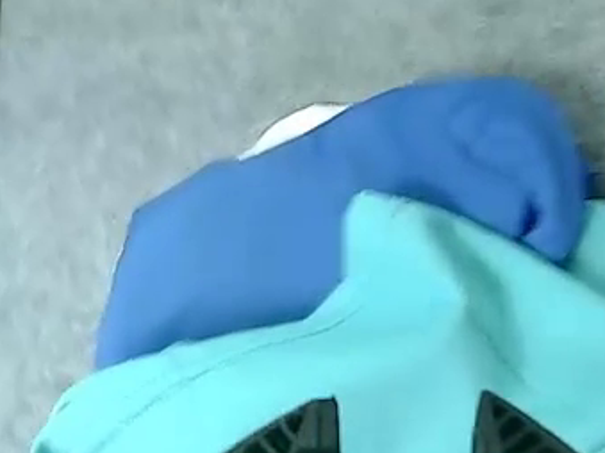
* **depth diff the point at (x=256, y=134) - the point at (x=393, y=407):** 5.9 in
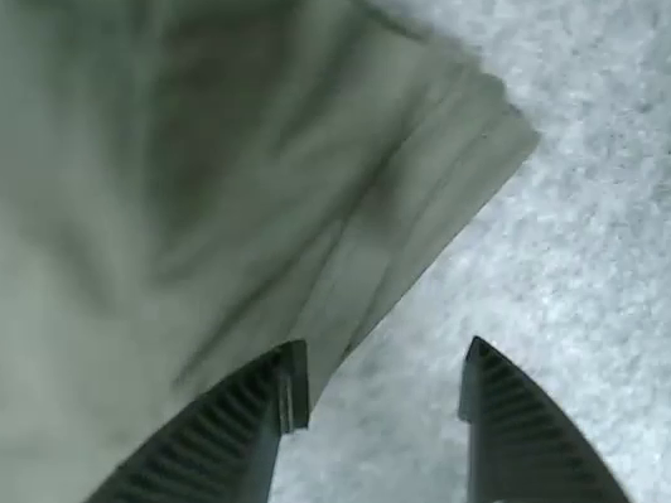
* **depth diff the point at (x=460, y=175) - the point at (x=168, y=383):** -1.0 in
